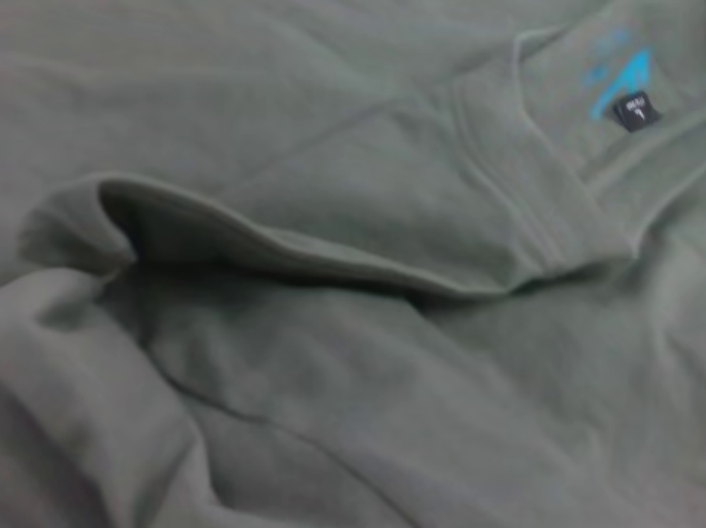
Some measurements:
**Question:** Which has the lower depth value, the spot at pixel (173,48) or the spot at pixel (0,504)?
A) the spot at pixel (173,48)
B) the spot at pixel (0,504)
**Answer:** B

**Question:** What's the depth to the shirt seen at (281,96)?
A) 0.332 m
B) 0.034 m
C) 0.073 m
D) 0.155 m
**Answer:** A

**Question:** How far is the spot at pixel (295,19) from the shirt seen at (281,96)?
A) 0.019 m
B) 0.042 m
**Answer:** B

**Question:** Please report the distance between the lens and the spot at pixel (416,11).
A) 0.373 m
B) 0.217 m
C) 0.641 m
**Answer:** A

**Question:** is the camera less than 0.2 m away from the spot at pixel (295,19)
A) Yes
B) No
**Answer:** B

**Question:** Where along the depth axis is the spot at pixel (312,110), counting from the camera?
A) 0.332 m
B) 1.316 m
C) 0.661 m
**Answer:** A

